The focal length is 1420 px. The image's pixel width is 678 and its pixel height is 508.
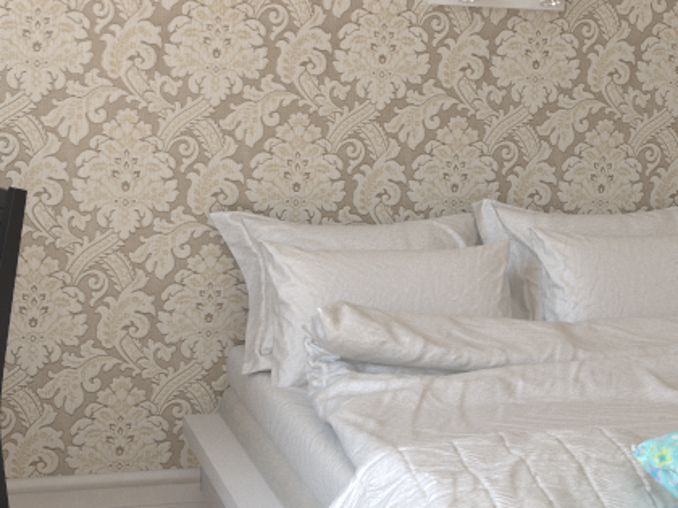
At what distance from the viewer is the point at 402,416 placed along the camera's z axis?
8.09 ft

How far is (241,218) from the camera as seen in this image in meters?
3.09

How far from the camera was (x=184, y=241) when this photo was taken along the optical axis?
3.10 m

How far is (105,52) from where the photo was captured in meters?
2.99

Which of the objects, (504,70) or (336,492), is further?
(504,70)

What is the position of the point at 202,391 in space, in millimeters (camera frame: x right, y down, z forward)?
(-297, 299, 3169)

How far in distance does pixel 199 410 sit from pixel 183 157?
562 millimetres

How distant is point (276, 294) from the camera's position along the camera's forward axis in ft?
9.46

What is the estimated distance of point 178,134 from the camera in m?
3.06

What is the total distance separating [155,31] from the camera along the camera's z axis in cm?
301

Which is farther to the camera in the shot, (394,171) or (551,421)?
(394,171)

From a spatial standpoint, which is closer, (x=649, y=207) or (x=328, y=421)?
(x=328, y=421)

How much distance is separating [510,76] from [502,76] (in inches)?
0.8

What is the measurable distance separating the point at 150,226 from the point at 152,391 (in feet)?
1.19

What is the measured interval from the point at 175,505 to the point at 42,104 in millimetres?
922

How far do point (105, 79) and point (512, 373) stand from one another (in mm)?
1065

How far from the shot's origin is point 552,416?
2.49 m

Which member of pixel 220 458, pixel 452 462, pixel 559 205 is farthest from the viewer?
pixel 559 205

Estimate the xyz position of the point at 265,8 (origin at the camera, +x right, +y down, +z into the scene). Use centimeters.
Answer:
(-16, -53, 306)

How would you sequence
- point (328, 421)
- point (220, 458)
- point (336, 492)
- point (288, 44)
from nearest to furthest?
1. point (336, 492)
2. point (328, 421)
3. point (220, 458)
4. point (288, 44)

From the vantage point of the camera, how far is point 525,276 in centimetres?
315

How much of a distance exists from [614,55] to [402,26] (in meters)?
0.53

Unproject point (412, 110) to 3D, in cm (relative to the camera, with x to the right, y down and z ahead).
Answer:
(17, -32, 319)
